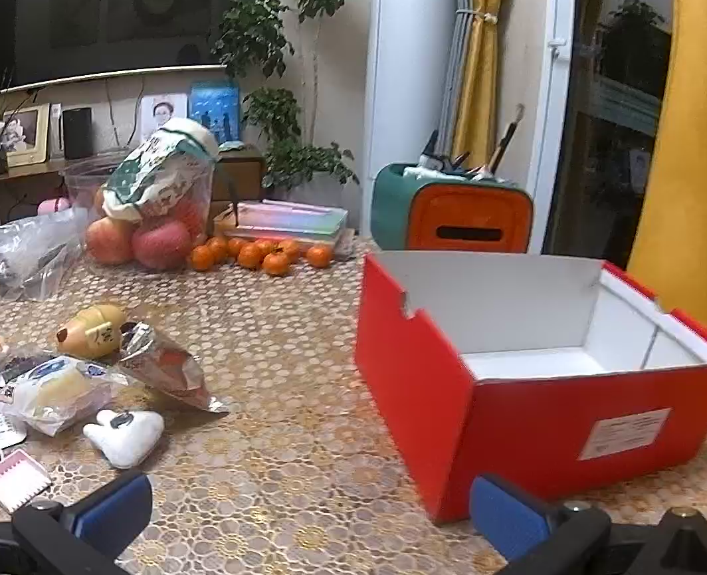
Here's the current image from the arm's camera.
**Question:** What distance is the red box at 544,392 from the camera at (m)? Reply in plain English.
**Answer:** 0.257 m, roughly.

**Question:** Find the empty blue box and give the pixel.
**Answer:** I can't tell, because I don't see any empty blue box.

**Question:** What's the range from the camera to the spot at 276,388 (m)? Reply in plain English.
**Answer:** The camera is 0.419 m from the spot at 276,388.

**Question:** From the camera, how far is the spot at 88,138 (m)? Reply in plain English.
**Answer:** Roughly 1.797 m.

